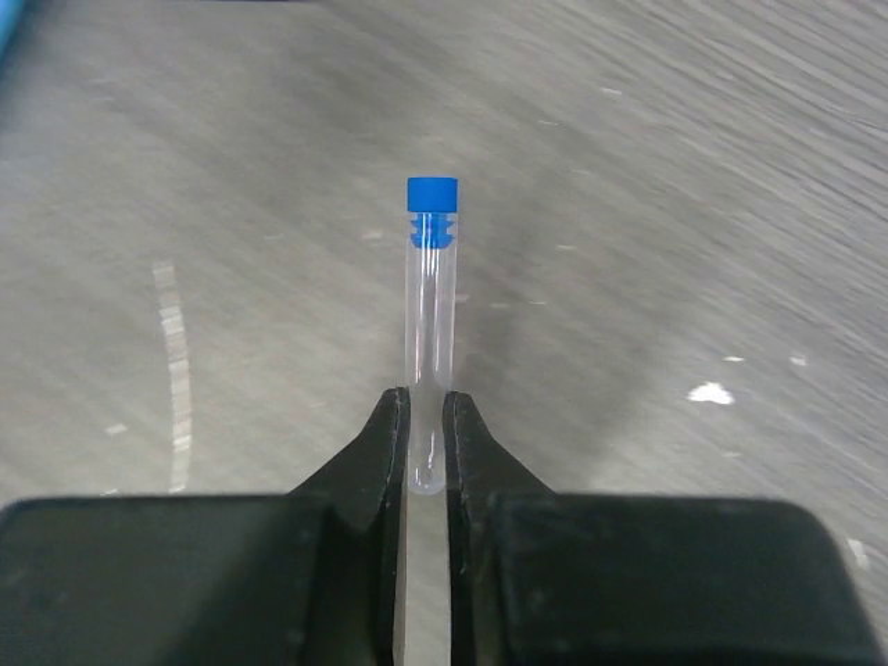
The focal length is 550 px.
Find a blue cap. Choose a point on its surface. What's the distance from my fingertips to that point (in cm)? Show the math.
Where the fingertips would meet: pixel (428, 404), depth: about 14.9 cm
Blue cap: pixel (430, 193), depth: about 13.1 cm
Forward = object depth - fingertip depth = 13.1 - 14.9 = -1.8 cm
Right of the fingertips: about 0.1 cm
Down from the fingertips: about -5.3 cm
Total distance = sqrt(forward^2 + right^2 + down^2) = sqrt((-1.8)^2 + 0.1^2 + (-5.3)^2) = 5.6 cm
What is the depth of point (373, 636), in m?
0.071
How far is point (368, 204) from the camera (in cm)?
17.6
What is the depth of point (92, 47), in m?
0.184
